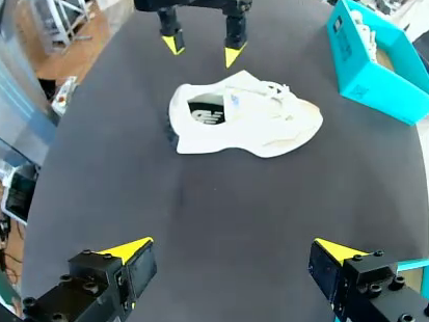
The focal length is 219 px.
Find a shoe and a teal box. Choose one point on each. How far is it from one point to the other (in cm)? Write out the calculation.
Shoe: at (245, 121), depth ≈ 31.7 cm
Teal box: at (380, 53), depth ≈ 62.0 cm
Offset across the image ≈ 65.1 cm
Depth offset = 62.0 - 31.7 = 30.3 cm
Distance = √(offset across the image² + depth offset²) = √(65.1² + 30.3²) = 71.8 cm
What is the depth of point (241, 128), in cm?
32.9
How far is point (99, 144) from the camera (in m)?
0.372
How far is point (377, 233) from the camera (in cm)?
38.7
